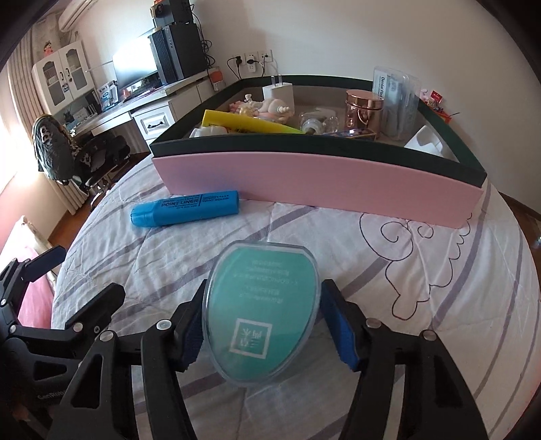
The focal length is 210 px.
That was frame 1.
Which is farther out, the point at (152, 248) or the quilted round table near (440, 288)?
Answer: point at (152, 248)
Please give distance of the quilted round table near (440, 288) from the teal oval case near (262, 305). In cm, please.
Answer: 11.7
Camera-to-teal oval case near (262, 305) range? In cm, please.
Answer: 8.8
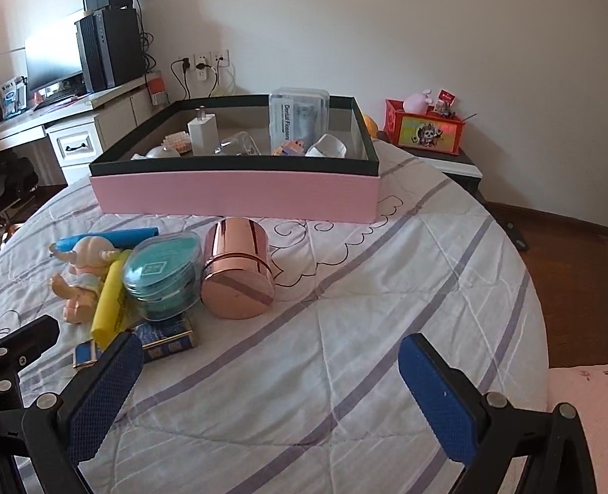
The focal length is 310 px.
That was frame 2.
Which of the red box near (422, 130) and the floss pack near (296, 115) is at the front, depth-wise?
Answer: floss pack
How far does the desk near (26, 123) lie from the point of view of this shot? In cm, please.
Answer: 83.0
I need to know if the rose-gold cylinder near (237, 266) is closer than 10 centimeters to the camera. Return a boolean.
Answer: false
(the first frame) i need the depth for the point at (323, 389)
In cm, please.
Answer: 8.0
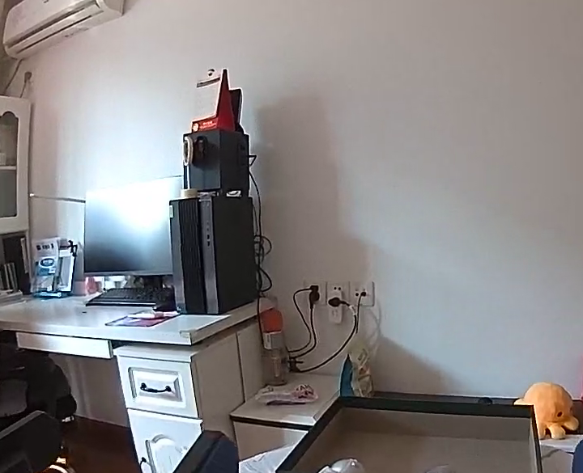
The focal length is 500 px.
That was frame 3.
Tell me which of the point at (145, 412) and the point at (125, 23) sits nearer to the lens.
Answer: point at (145, 412)
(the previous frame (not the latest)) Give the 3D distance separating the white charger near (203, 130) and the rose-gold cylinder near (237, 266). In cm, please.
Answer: 24.0
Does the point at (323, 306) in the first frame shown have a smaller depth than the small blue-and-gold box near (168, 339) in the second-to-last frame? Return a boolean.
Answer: true
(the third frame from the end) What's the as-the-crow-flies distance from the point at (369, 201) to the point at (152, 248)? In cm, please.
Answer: 17.2
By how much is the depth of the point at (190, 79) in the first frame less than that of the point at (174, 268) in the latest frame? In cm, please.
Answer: 74.0
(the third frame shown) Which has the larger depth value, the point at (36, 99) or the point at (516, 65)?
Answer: point at (36, 99)
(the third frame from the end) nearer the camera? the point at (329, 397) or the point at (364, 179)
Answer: point at (329, 397)
